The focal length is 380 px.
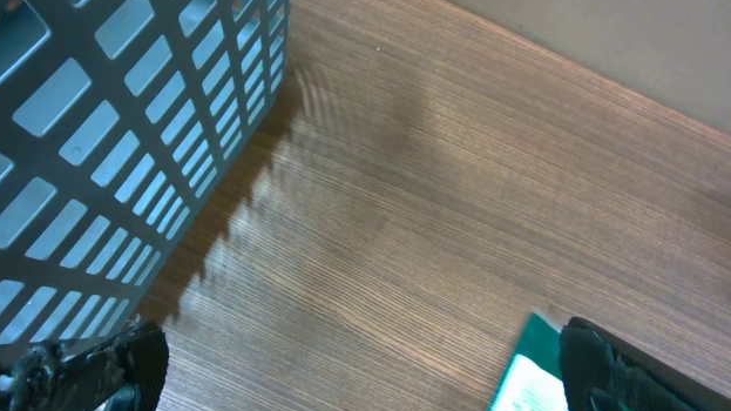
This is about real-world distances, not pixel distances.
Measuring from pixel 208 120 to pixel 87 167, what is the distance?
91mm

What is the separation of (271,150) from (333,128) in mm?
64

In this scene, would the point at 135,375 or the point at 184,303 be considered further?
the point at 184,303

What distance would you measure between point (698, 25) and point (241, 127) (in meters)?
0.433

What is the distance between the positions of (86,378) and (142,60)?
5.27 inches

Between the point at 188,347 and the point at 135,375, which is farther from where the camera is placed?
the point at 188,347

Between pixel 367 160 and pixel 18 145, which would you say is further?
pixel 367 160

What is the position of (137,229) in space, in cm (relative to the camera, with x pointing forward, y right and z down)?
(21.7, -13.0, 1.4)

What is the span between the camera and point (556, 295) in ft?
1.121

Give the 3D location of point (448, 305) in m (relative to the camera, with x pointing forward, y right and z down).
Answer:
(0.327, 0.072, 0.086)

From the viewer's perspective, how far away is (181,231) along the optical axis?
28.8cm

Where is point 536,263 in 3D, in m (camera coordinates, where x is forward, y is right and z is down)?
(0.350, 0.158, 0.054)

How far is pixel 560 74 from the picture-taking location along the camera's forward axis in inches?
17.10

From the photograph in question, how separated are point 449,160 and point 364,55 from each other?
14.9 centimetres

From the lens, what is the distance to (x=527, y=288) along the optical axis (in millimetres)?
341

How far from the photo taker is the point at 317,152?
0.364 m

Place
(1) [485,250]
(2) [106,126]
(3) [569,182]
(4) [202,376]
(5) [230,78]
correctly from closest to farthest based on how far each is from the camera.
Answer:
(2) [106,126], (5) [230,78], (4) [202,376], (1) [485,250], (3) [569,182]

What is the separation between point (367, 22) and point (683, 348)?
448 millimetres

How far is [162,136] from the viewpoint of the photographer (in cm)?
19.4

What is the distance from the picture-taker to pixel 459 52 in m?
0.429

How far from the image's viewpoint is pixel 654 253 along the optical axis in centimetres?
36.8

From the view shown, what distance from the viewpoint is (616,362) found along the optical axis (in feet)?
0.243

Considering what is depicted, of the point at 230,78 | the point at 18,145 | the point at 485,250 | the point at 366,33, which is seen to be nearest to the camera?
the point at 18,145
